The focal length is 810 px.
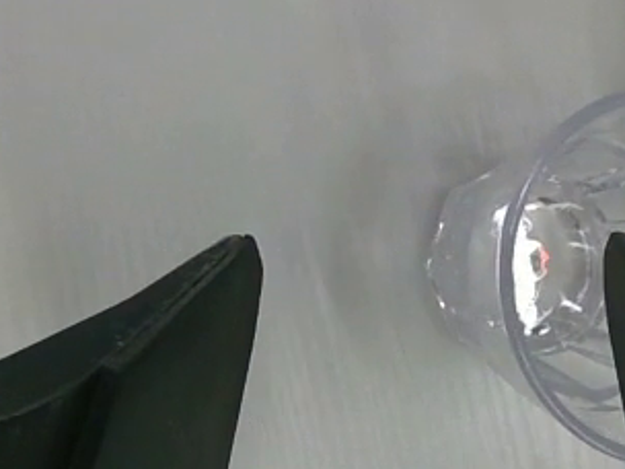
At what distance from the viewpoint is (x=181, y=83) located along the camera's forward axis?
243mm

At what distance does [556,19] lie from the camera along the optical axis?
0.26 m

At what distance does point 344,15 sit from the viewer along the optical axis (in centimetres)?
24.9

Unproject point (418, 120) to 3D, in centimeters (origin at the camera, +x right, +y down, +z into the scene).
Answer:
(3.4, -3.6, 25.2)

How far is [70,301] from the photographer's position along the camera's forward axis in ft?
0.78

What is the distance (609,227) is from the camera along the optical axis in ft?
0.84

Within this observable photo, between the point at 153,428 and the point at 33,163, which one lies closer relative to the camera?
the point at 153,428

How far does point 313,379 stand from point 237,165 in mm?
68

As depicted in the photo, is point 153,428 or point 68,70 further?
point 68,70

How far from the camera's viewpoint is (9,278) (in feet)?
0.78

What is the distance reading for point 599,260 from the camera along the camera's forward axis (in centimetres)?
25.6

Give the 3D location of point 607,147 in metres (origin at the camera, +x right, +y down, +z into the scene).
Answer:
(0.096, -0.028, 0.251)

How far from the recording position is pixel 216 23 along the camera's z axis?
0.802 ft

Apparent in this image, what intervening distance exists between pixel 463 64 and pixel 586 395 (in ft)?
0.37

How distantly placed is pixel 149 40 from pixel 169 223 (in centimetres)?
5.4

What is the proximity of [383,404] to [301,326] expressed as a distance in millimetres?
35

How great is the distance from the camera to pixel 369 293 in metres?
0.25

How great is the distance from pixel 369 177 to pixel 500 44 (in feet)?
0.21

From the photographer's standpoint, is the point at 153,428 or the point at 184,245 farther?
the point at 184,245

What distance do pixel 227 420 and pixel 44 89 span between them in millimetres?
140

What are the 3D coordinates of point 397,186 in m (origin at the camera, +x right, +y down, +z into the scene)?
(0.027, -0.015, 0.251)
